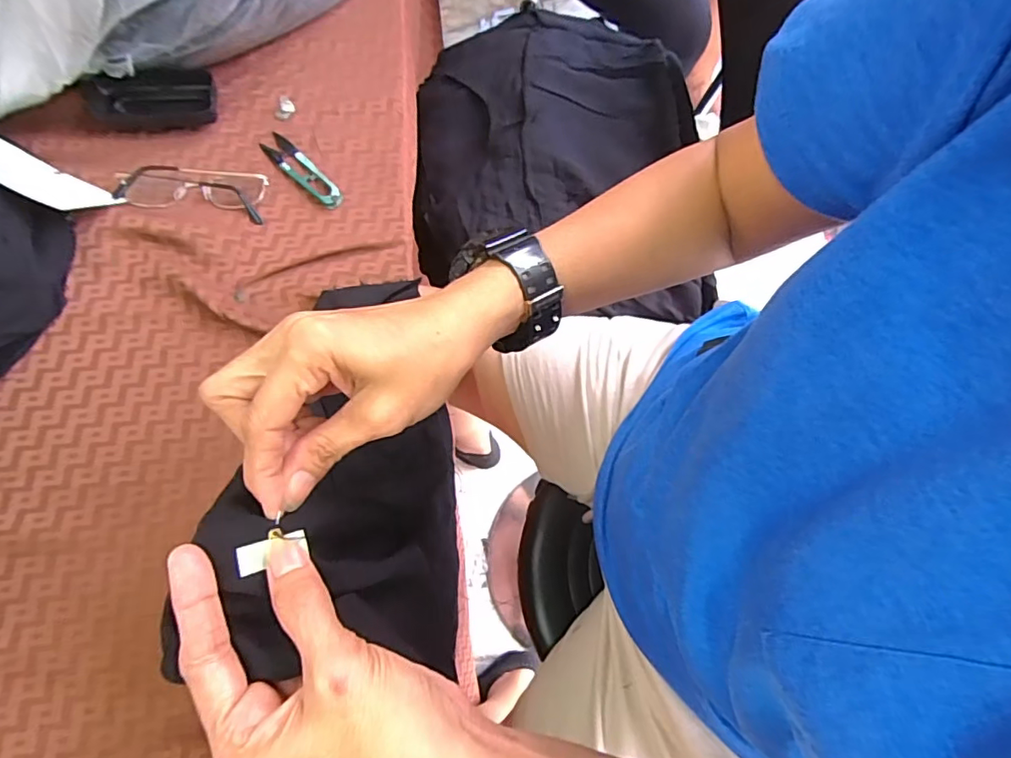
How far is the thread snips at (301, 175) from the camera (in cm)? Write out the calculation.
Endpoints: (262, 143), (334, 208)
Physical size ≈ 8.9 cm
Apparent size = sqrt((334 - 262)^2 + (208 - 143)^2) = 97 px
Focal length ≈ 540 px
Distance = focal length * physical size / apparent size = 540 * 8.9 / 97 = 49.5 cm
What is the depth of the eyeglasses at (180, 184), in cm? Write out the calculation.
Endpoints: (115, 175), (263, 197)
Physical size ≈ 13.1 cm
Apparent size = sqrt((263 - 115)^2 + (197 - 175)^2) = 150 px
Distance = focal length * physical size / apparent size = 540 * 13.1 / 150 = 47.2 cm
